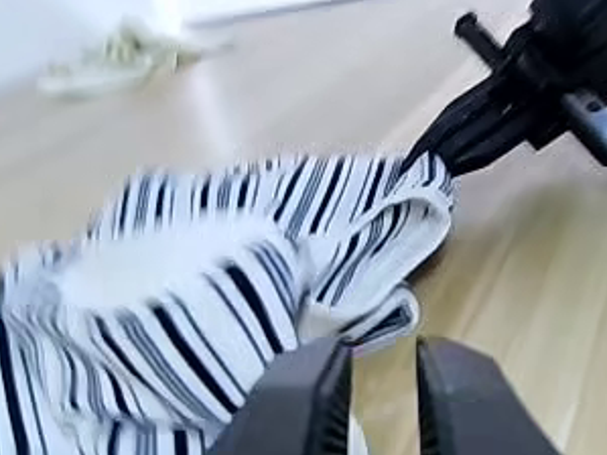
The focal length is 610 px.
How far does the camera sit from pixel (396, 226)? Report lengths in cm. 26.2 cm
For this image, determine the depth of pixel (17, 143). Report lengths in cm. 58.7 cm
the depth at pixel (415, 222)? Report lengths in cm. 26.1 cm
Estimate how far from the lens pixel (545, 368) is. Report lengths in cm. 20.2 cm
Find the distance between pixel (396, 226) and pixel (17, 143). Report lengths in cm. 44.3 cm
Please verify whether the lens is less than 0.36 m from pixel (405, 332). Yes
